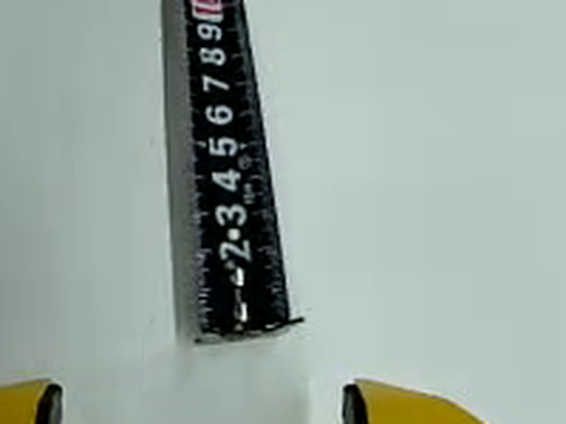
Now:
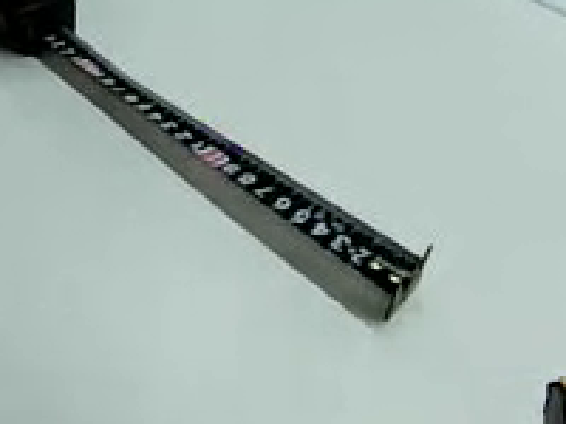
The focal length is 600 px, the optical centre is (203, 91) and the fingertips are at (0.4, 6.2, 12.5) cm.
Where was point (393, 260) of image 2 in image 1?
[260, 289]
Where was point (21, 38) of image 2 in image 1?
out of view
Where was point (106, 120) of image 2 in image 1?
out of view
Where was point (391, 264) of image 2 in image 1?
[250, 292]
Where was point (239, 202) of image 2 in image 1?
[178, 78]
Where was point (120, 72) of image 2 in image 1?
out of view
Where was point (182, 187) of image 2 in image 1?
[155, 18]
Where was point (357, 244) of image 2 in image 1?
[246, 232]
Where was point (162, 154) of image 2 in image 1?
out of view
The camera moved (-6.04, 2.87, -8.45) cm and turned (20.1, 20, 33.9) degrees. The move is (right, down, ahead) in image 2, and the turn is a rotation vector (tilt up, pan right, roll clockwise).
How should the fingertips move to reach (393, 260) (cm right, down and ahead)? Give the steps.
Same point in image 1: (260, 289)
Lens distortion: large, but it mostly cancels out here
Corrected for the turn = (260, 289) rotated by (-20.1, -20, -33.9) degrees = (240, 532)
Parallax in y = 532 − 260 = 272 px
Pixels from centre = 532 − 91 = 441 px
Depth = (focal length × move down − pixels from centre × move ahead) / parallax = (600 × 2.87 − 441 × (-8.45)) / 272 = (1722 − (-3726.45)) / 272 = 5448.45 / 272 = 20.0 cm
Right of the camera ≈ 6.8 cm
Down from the camera ≈ 6.0 cm
Offset = (right, down, depth) − fingertips = (6.8, 6.0, 20.0) − (0.4, 6.2, 12.5) = (6.4, -0.2, 7.5) cm
Between the fingers? no
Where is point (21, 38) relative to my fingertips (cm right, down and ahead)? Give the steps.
Same point in image 1: out of view, so can't triangulate
Estimated depth ≈ 33.1 cm
Right of the camera ≈ -10.4 cm
Down from the camera ≈ -3.1 cm
Offset = (right, down, depth) − fingertips = (-10.4, -3.1, 33.1) − (0.4, 6.2, 12.5) = (-10.8, -9.3, 20.6) cm
Between the fingers? no
